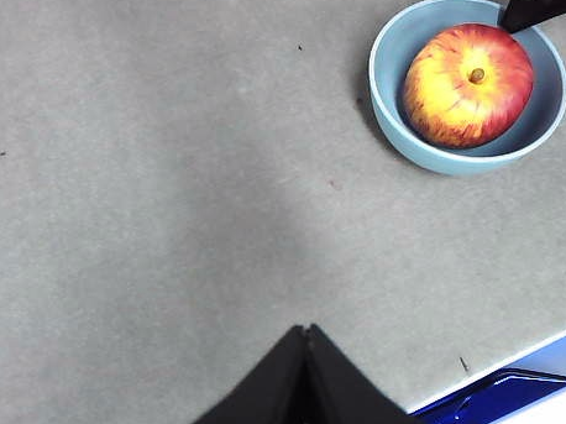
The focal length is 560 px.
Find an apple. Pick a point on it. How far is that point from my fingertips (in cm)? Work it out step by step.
Where the fingertips would meet: pixel (309, 364), depth ~ 12.3 cm
Apple: pixel (470, 79), depth ~ 33.0 cm
Forward = object depth - fingertip depth = 33.0 - 12.3 = 20.7 cm
Right of the fingertips ~ 9.6 cm
Down from the fingertips ~ -11.8 cm
Total distance = sqrt(forward**2 + right**2 + down**2) = sqrt(20.7**2 + 9.6**2 + (-11.8)**2) = 25.7 cm
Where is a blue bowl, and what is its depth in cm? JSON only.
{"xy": [414, 25], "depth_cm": 35.9}
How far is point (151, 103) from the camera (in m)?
0.392
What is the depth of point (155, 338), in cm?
33.7
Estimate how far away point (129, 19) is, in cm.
41.6
